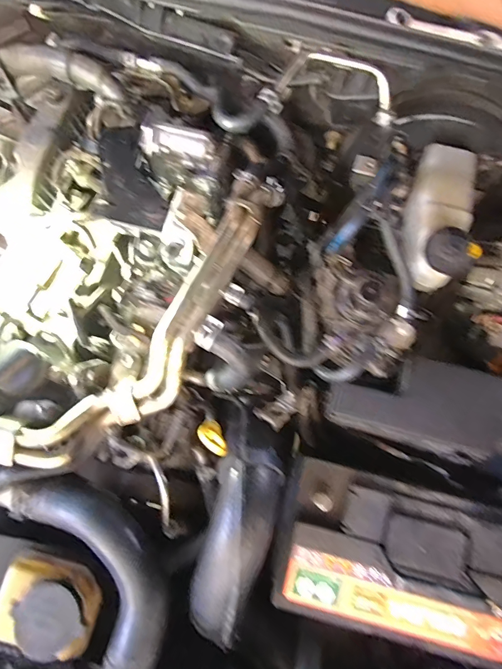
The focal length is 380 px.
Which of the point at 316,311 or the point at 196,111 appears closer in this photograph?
the point at 316,311

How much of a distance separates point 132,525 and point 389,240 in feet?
1.43

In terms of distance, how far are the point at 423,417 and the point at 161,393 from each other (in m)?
0.33

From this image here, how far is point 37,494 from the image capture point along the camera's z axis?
43.1 centimetres

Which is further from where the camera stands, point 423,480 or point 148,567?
point 423,480

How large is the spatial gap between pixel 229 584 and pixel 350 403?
0.800 feet

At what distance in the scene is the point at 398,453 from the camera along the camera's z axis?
0.56 m

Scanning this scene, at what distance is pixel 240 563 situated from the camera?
37.4cm

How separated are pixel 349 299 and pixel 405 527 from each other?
0.27m

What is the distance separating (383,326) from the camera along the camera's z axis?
442 mm

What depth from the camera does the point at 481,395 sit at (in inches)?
19.07

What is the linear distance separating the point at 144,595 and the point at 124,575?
30 mm

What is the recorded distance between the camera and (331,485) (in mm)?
474

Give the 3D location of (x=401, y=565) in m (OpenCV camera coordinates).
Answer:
(0.173, 0.265, 0.441)

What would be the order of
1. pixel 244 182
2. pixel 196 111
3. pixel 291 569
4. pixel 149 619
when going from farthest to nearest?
1. pixel 196 111
2. pixel 244 182
3. pixel 291 569
4. pixel 149 619

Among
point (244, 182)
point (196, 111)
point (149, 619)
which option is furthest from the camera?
point (196, 111)

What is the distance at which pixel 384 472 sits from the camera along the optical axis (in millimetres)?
604

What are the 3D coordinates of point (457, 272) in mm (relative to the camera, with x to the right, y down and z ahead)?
(233, -69, 433)

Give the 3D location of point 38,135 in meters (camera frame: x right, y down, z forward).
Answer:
(-0.285, -0.267, 0.515)

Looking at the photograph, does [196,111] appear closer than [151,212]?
No

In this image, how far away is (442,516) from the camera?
45.6 centimetres

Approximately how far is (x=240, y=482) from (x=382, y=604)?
8.68 inches

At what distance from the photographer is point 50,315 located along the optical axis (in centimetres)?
49.8
